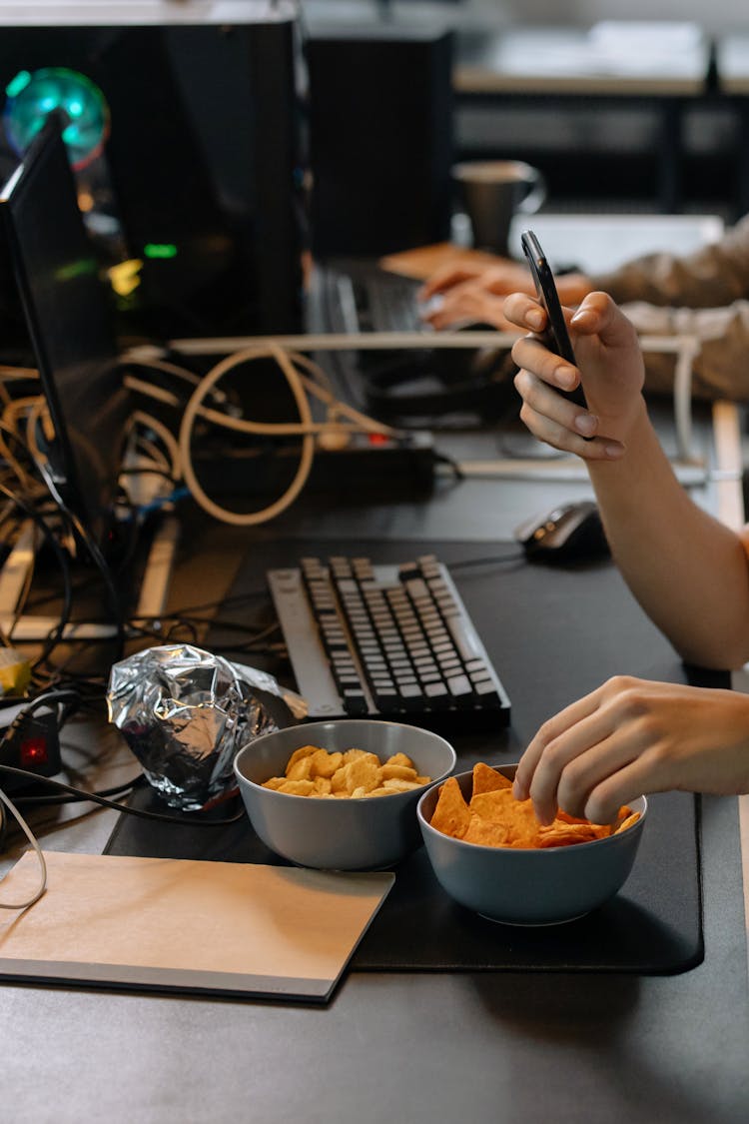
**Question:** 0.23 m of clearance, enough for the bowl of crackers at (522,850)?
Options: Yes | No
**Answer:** Yes

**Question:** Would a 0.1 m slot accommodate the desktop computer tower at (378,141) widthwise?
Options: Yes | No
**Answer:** No

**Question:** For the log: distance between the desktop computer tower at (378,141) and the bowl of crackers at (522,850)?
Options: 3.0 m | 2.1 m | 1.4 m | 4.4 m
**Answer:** 2.1 m

